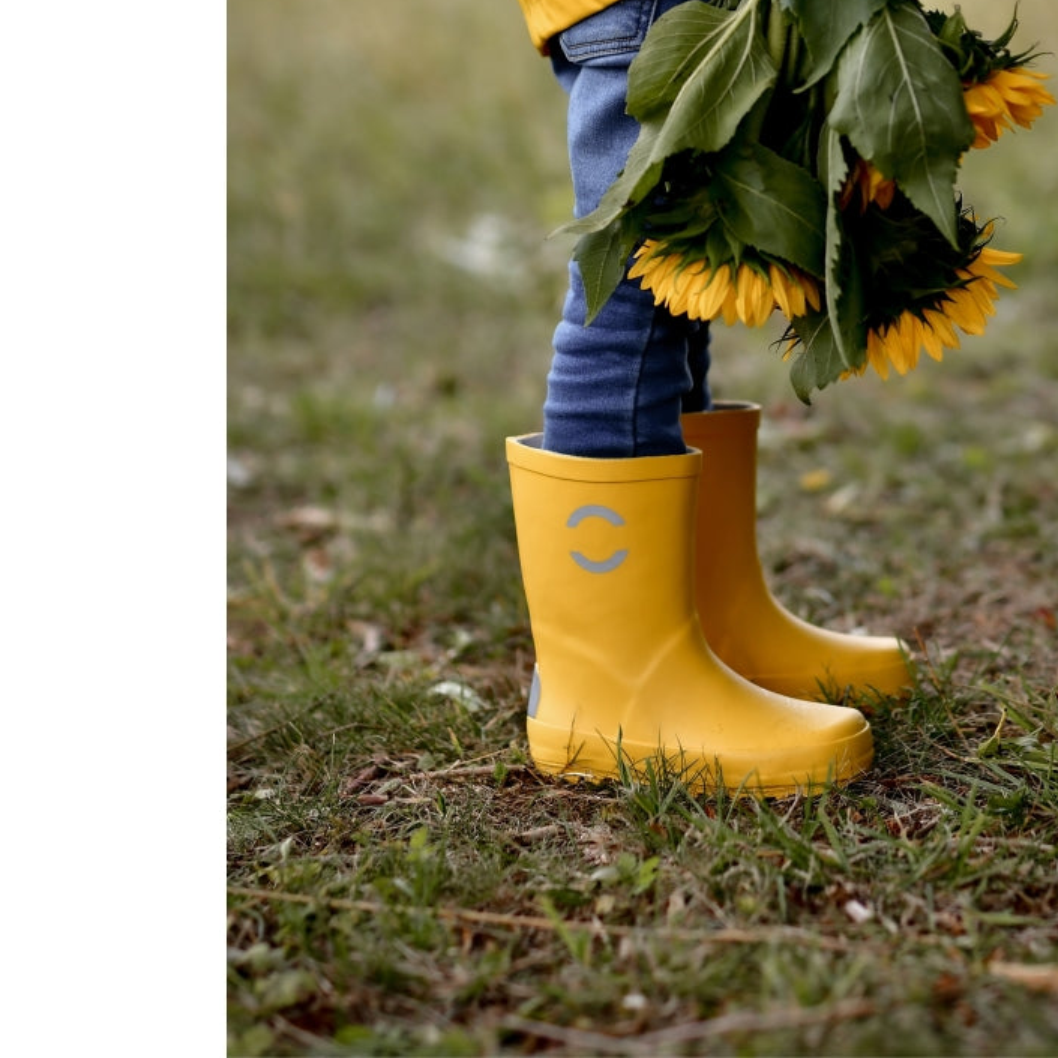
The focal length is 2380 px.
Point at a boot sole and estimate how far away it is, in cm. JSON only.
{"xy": [698, 764], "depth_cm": 122.4}
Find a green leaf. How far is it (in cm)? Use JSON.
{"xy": [842, 263], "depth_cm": 113.2}
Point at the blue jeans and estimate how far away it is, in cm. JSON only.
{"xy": [629, 332], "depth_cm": 122.6}
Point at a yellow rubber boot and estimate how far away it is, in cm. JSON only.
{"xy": [646, 640], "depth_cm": 124.3}
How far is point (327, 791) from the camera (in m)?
1.261
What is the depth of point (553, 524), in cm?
124.4
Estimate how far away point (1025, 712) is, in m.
1.306
